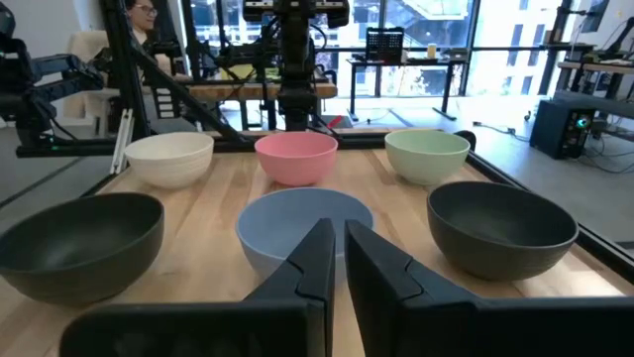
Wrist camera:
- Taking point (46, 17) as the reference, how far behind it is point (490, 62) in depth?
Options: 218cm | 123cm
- 123cm
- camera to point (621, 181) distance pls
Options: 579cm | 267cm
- 267cm
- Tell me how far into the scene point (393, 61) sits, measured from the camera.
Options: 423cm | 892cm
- 423cm
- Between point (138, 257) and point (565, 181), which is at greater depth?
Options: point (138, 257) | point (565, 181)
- point (565, 181)
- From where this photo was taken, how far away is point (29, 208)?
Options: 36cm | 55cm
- 55cm
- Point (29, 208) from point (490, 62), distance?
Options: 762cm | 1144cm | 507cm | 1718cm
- 507cm
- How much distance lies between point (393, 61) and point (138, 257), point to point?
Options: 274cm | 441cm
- 441cm
